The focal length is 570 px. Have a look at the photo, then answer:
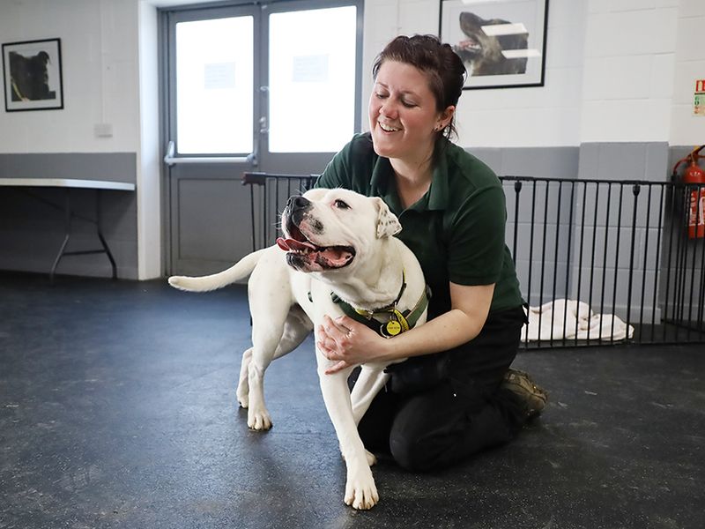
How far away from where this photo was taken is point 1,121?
4.92 meters

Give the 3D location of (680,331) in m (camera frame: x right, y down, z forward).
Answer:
(1.80, 0.36, 3.10)

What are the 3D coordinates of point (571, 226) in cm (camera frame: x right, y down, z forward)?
(131, -23, 339)

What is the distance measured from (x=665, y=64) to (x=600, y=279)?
4.04 feet

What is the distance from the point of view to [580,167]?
3324 mm

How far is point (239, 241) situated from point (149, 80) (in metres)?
1.44

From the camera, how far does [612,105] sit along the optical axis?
3.22m

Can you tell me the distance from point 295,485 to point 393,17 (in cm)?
315

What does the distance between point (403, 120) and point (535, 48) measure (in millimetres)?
2500

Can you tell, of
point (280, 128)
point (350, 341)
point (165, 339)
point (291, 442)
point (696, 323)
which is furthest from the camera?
point (280, 128)

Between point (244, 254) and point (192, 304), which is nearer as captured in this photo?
point (192, 304)

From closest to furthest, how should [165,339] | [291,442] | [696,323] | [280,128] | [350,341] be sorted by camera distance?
[350,341], [291,442], [165,339], [696,323], [280,128]

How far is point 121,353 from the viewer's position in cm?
244

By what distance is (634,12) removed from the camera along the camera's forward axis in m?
3.13

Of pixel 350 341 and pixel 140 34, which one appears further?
pixel 140 34

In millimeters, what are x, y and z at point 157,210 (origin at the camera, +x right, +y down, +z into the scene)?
(-1595, -443, 4637)

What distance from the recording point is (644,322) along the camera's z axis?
130 inches

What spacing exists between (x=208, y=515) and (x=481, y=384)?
0.79m

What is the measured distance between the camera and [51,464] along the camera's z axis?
1404 mm

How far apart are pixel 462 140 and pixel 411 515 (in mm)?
2821

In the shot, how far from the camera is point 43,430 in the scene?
161 cm

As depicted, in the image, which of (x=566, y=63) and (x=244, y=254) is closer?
(x=566, y=63)

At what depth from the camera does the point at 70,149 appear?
15.4 ft
